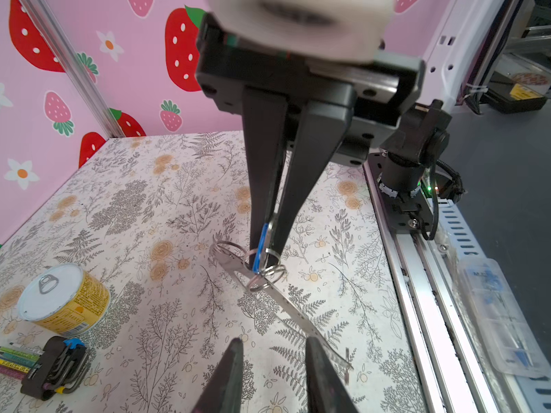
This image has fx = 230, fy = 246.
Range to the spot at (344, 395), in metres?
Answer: 0.062 metres.
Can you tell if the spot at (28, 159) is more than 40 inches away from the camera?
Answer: No.
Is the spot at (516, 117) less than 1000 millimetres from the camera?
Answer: Yes.
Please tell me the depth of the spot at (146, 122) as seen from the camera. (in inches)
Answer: 28.8 inches.
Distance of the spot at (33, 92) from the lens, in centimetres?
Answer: 54.9 centimetres.
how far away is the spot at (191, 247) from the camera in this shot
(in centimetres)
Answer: 39.2 centimetres.
